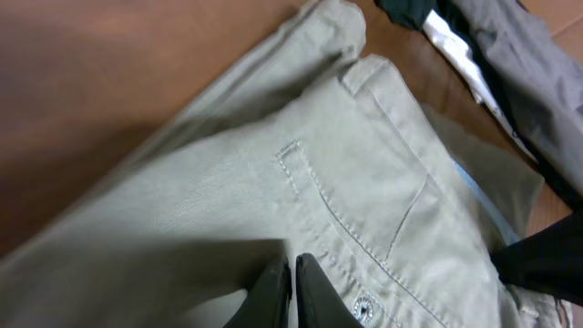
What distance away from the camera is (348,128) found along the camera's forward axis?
15.6 centimetres

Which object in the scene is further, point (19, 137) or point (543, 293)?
point (543, 293)

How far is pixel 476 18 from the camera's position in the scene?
0.952ft

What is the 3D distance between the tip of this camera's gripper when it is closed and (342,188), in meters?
0.061

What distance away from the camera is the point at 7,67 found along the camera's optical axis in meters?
0.120

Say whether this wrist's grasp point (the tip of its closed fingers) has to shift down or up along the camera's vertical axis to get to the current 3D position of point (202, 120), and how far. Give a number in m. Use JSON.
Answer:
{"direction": "up", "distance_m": 0.055}

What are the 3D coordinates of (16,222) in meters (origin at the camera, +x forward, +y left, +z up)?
(0.103, 0.097, -0.020)

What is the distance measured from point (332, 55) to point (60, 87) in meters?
0.142

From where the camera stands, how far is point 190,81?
0.159 meters

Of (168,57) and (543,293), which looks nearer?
(168,57)

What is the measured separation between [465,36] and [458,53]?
1.8 cm

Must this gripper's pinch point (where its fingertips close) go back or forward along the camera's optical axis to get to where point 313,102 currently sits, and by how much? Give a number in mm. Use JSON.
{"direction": "forward", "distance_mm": 53}

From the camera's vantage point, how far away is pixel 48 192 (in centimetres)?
11.0

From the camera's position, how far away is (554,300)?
0.186 m

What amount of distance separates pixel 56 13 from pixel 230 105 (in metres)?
0.091

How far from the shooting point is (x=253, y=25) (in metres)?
0.199

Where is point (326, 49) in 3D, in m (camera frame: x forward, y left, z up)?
(0.182, -0.020, 0.071)

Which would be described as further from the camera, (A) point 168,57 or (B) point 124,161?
(A) point 168,57

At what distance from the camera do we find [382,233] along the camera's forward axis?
0.482 ft

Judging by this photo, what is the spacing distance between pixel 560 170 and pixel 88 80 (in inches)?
15.65

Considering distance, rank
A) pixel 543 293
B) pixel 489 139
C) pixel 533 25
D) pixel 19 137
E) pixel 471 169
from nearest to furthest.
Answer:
pixel 19 137 < pixel 543 293 < pixel 471 169 < pixel 489 139 < pixel 533 25

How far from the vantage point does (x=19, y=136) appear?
0.371 feet

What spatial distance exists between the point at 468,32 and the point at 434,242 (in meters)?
0.247

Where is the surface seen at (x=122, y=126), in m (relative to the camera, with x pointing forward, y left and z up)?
(0.133, 0.077, 0.017)

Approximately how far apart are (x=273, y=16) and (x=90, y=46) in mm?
121

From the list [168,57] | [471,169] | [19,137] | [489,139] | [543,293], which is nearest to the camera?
[19,137]

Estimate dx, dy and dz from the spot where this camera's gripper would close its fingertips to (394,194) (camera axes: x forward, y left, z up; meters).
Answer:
(0.063, -0.055, 0.018)
